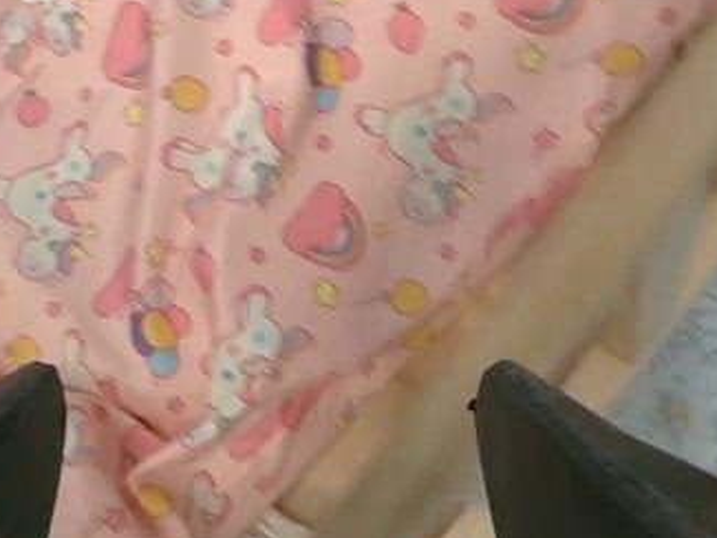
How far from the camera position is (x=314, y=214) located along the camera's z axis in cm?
36.4

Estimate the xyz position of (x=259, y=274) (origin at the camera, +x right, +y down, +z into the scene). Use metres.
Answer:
(-0.038, 0.002, 0.355)

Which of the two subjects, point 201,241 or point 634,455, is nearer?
point 634,455

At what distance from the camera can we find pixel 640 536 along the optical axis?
82mm

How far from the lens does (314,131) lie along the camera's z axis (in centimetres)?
37.2

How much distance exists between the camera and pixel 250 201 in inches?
14.08

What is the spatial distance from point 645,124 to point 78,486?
0.224 meters

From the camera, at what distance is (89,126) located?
37.8cm

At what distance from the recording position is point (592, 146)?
38.8 centimetres

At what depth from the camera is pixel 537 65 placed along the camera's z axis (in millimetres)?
384

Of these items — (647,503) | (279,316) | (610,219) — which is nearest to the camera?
(647,503)

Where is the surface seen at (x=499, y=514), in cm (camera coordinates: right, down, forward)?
(1.9, 3.3, 13.1)

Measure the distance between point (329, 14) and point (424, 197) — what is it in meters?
0.081

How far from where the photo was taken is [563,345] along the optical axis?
0.204 meters

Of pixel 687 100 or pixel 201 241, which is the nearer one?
pixel 687 100

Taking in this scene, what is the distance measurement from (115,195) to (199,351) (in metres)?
0.070

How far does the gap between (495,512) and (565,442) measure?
0.030m

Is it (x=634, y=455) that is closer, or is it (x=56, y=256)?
(x=634, y=455)

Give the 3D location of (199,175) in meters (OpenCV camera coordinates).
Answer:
(-0.062, -0.036, 0.364)

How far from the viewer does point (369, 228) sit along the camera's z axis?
1.202ft

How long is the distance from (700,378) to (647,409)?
0.029m

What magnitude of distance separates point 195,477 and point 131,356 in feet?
0.175

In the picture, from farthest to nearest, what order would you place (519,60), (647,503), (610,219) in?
(519,60)
(610,219)
(647,503)
